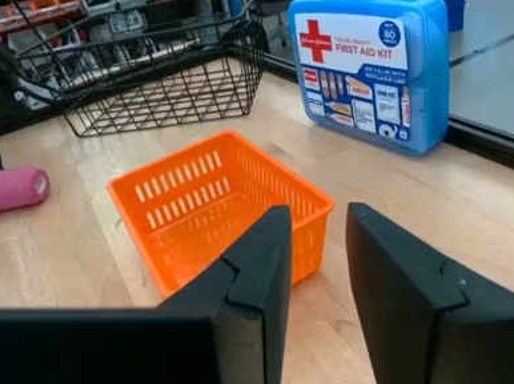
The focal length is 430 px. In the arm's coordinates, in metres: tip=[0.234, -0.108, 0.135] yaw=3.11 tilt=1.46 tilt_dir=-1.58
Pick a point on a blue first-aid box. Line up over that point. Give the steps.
Blue first-aid box: pixel (369, 33)
Where the gripper would land: below the image
Error right in the image ≈ 0.065 m
Error up in the image ≈ 0.267 m
Image right, in the arm's axes = (cos(yaw), sin(yaw)) = (cos(3.11), sin(3.11)) = (-1.000, 0.032)
Image up, in the arm's axes = (-sin(yaw), cos(yaw)) = (-0.032, -1.000)
Move = error right × image right + error up × image up = 0.065 × (-1.000, 0.032) + 0.267 × (-0.032, -1.000) = (-0.074, -0.265) m
Goal = tip + move = (0.234, -0.108) + (-0.074, -0.265) = (0.160, -0.373) m
Length of the move = √((-0.074)² + (-0.265)²) = 0.275 m
Lined up before moving (within 0.02 m)? 0.275 ≥ 0.02, so no
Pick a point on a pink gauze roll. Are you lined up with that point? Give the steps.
Pink gauze roll: pixel (1, 190)
Where the gripper would land: below the image
Error right in the image ≈ -0.307 m
Error up in the image ≈ 0.268 m
Image right, in the arm's axes = (cos(yaw), sin(yaw)) = (cos(3.11), sin(3.11)) = (-1.000, 0.032)
Image up, in the arm's axes = (-sin(yaw), cos(yaw)) = (-0.032, -1.000)
Move = error right × image right + error up × image up = -0.307 × (-1.000, 0.032) + 0.268 × (-0.032, -1.000) = (0.298, -0.278) m
Goal = tip + move = (0.234, -0.108) + (0.298, -0.278) = (0.532, -0.386) m
Length of the move = √(0.298² + (-0.278)²) = 0.408 m
Lined up (within 0.02 m)? 0.408 ≥ 0.02, so no
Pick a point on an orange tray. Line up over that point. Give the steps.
Orange tray: pixel (191, 198)
Where the gripper would land: below the image
Error right in the image ≈ -0.105 m
Error up in the image ≈ 0.215 m
Image right, in the arm's axes = (cos(yaw), sin(yaw)) = (cos(3.11), sin(3.11)) = (-1.000, 0.032)
Image up, in the arm's axes = (-sin(yaw), cos(yaw)) = (-0.032, -1.000)
Move = error right × image right + error up × image up = -0.105 × (-1.000, 0.032) + 0.215 × (-0.032, -1.000) = (0.098, -0.218) m
Goal = tip + move = (0.234, -0.108) + (0.098, -0.218) = (0.332, -0.326) m
Length of the move = √(0.098² + (-0.218)²) = 0.239 m
Lined up before moving (within 0.02 m)? 0.239 ≥ 0.02, so no
